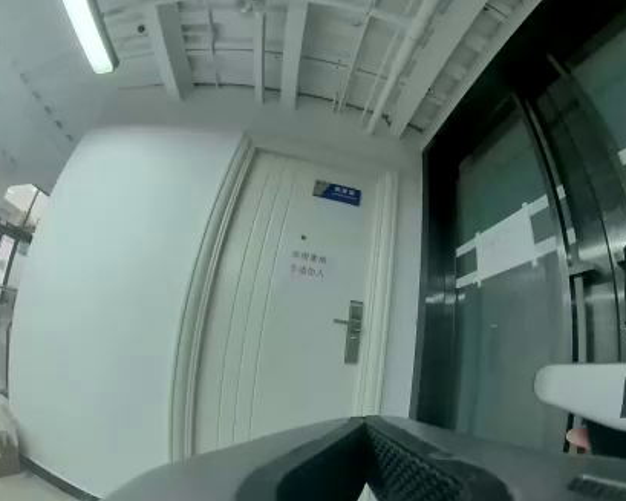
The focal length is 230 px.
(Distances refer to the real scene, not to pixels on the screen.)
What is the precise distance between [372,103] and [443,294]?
1.487 metres

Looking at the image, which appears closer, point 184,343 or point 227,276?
point 184,343

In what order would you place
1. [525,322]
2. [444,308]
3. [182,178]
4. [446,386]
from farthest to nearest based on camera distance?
1. [182,178]
2. [444,308]
3. [446,386]
4. [525,322]

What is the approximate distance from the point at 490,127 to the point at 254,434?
2134mm

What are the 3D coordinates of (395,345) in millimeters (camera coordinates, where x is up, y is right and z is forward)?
(-506, 437, 1108)

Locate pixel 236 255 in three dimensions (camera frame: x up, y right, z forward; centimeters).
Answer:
(-1.7, -42.0, 129.1)

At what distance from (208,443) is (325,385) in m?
0.702

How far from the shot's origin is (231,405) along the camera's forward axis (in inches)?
39.45

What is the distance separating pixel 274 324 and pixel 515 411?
45.34 inches

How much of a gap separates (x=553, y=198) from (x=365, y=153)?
4.001 ft

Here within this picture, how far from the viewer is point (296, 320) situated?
3.857 feet

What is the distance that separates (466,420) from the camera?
0.694m

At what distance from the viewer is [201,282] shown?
118.6 centimetres

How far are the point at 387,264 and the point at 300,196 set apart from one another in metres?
0.661

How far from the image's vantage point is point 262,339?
3.724 ft

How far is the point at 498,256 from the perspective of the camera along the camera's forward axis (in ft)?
2.679

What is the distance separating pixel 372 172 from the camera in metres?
1.521

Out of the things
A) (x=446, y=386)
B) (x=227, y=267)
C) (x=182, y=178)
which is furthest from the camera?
(x=182, y=178)

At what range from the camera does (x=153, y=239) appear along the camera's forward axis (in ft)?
4.150

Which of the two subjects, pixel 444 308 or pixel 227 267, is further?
pixel 227 267

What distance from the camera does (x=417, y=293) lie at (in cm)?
122.5

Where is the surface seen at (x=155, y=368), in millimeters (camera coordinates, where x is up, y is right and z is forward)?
(-549, -842, 1017)

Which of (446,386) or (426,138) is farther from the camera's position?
(426,138)
